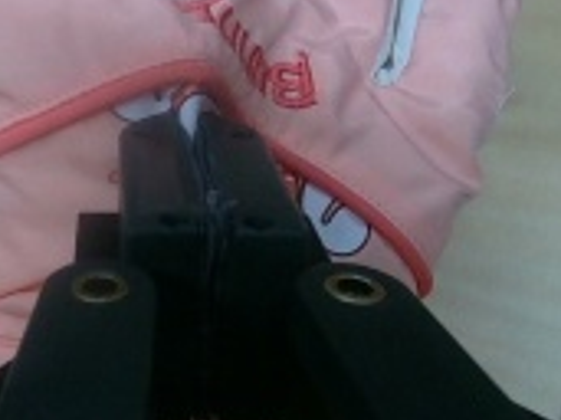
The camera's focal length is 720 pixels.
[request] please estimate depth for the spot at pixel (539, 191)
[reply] 23.8 centimeters
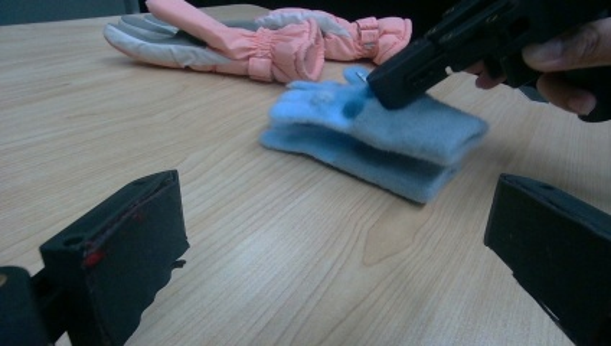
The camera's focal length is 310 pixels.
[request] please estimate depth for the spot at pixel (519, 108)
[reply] 34.3 centimeters
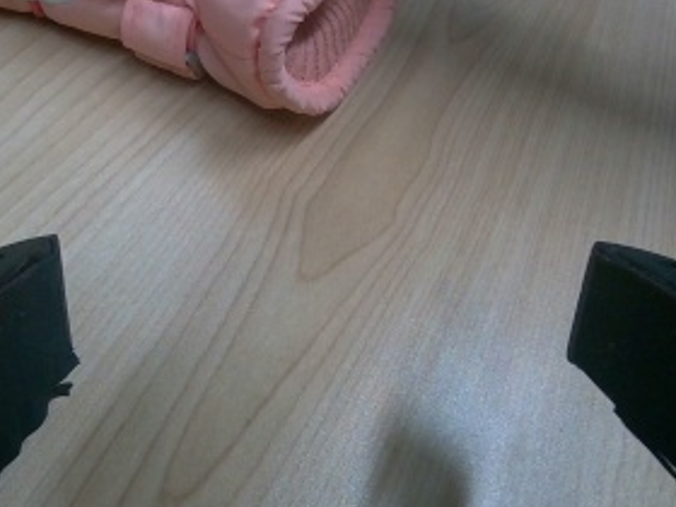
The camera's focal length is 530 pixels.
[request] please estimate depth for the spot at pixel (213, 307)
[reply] 12.1 centimeters
